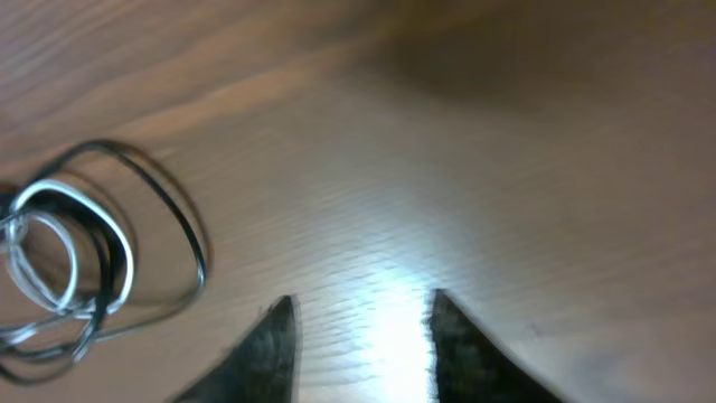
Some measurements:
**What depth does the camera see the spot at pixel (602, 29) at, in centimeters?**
approximately 15.9 cm

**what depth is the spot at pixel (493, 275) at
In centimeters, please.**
approximately 19.1 cm

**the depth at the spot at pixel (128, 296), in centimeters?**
approximately 23.7 cm

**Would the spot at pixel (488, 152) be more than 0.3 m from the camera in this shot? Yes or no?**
no

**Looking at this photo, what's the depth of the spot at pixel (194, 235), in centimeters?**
approximately 21.7 cm

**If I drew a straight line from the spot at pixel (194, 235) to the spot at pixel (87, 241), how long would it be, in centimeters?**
approximately 7.8 cm

